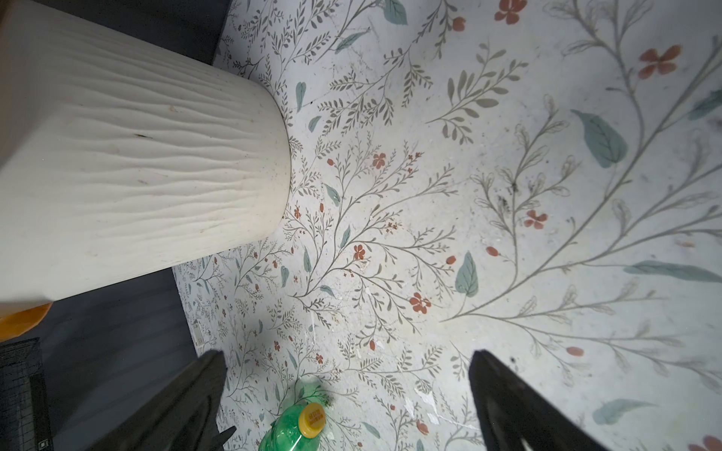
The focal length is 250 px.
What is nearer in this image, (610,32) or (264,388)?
(610,32)

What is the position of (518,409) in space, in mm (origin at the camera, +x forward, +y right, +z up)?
(75, 51, -52)

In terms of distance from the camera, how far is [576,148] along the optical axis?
14.5cm

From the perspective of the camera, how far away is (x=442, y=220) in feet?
0.664

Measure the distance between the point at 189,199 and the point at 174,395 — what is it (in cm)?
20.7

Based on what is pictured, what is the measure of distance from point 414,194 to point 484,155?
5.9 centimetres

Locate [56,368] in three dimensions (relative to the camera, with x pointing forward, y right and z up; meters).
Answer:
(0.584, -0.675, -0.323)

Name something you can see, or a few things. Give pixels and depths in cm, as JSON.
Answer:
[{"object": "bottle", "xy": [297, 429], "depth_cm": 31.1}, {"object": "cream ribbed bin", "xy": [136, 164], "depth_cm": 19.9}]

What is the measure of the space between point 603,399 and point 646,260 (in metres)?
0.083

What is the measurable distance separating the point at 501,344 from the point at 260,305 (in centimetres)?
35.6

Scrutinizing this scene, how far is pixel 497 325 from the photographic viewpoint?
0.608 ft

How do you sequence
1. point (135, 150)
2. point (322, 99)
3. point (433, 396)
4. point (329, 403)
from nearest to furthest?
point (135, 150), point (433, 396), point (322, 99), point (329, 403)

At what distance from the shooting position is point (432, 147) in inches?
7.88

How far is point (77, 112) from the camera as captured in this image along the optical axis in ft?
0.563

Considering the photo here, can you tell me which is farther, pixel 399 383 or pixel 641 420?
pixel 399 383

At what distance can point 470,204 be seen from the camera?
0.187 meters

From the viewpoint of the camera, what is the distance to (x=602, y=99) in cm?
13.6

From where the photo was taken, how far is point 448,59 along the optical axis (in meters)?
0.184
